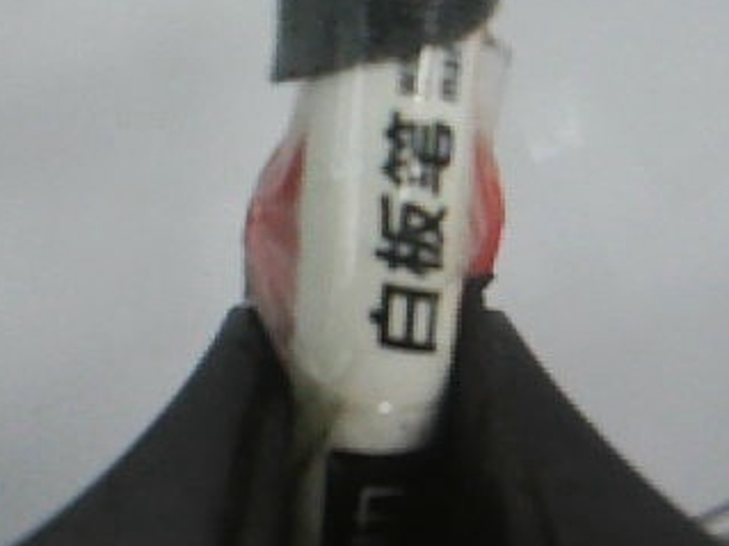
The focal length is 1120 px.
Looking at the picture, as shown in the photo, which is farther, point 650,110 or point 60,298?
point 650,110

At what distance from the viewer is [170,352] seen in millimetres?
276

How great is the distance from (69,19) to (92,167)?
0.034 meters

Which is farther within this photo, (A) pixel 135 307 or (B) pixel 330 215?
(A) pixel 135 307

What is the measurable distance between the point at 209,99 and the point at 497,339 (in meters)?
0.151

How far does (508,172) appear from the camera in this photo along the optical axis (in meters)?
0.287

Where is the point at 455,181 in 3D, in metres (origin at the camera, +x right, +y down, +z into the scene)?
(0.008, -0.008, 0.097)

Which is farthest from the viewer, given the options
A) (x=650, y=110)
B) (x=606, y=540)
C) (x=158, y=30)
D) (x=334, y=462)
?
(x=650, y=110)

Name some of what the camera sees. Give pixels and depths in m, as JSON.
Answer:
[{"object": "white marker", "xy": [405, 266], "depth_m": 0.097}]

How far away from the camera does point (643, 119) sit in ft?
0.960

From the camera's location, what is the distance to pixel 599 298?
1.049 feet

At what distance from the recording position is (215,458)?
0.089 metres

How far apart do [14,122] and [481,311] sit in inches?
5.89

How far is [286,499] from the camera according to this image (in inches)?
4.05

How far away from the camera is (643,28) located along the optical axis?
0.911 ft

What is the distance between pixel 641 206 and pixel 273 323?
8.54 inches

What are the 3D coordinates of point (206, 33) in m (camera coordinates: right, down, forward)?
(-0.034, -0.052, 0.237)

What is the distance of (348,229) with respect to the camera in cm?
9.7
